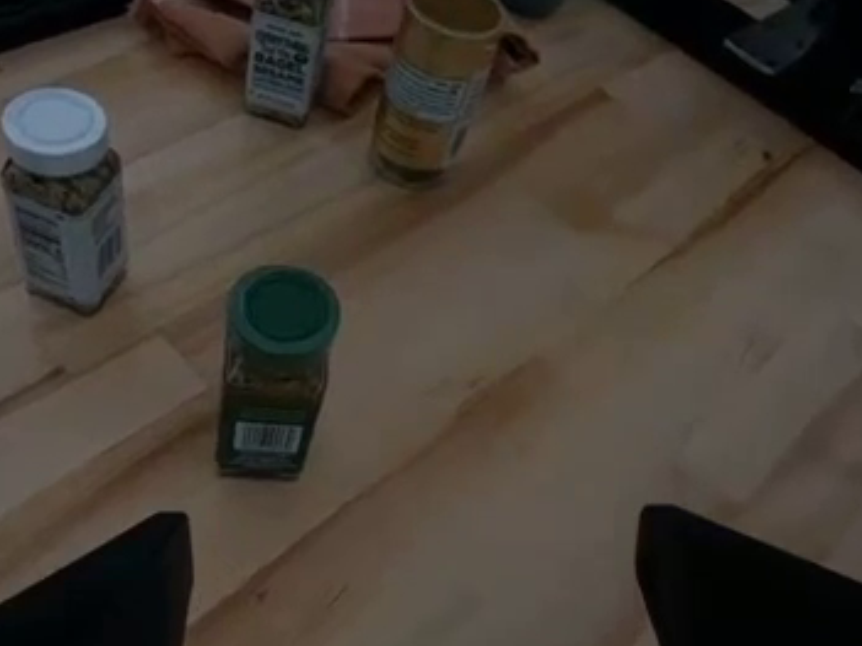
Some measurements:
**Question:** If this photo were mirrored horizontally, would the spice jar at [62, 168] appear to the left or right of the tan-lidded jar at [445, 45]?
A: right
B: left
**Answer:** A

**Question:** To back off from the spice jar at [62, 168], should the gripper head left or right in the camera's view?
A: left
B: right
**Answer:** B

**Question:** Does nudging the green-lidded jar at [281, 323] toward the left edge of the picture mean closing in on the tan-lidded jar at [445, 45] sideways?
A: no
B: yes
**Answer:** A

